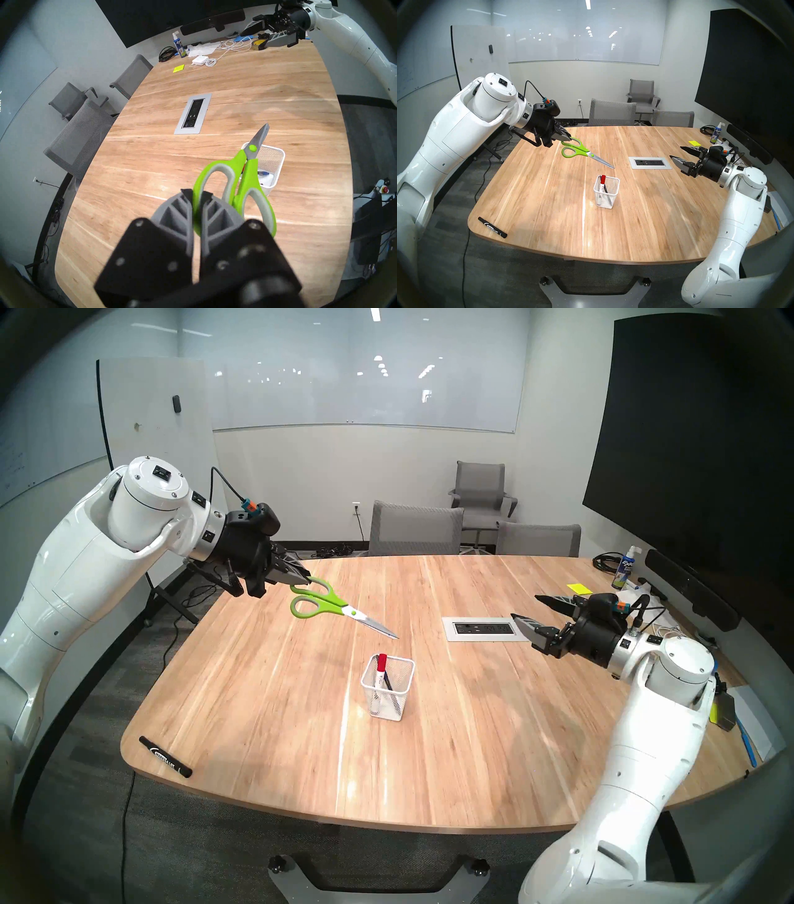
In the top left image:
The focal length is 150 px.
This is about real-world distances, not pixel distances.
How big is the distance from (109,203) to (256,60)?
37.94 inches

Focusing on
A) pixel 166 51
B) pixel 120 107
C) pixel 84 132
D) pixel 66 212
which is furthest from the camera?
pixel 120 107

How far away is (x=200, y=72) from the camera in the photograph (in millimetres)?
868

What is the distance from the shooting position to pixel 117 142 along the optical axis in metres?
0.764

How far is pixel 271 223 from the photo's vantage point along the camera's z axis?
113mm

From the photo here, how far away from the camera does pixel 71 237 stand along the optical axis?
0.527m

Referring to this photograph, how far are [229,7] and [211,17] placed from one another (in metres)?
0.136

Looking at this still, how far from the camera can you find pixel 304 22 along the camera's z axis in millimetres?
286

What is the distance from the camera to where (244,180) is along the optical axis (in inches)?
5.27

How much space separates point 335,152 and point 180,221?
1.611 feet

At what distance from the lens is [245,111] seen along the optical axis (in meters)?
0.570

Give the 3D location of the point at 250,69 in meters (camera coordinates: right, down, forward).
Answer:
(0.266, -0.416, 0.719)

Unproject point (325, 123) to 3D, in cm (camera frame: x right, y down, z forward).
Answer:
(40.4, -9.1, 42.6)

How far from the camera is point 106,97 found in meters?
1.947

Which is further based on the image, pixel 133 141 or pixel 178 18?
pixel 178 18

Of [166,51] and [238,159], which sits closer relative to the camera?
[238,159]

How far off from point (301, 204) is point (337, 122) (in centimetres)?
30.4

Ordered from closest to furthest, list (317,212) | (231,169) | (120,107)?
(231,169), (317,212), (120,107)

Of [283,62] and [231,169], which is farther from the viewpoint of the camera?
[283,62]

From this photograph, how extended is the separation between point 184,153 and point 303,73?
2.001ft

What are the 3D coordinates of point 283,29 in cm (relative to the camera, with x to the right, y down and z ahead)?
(21.3, -30.6, 31.2)

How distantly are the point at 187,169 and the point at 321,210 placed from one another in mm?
393

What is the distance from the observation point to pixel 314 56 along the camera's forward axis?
622 mm
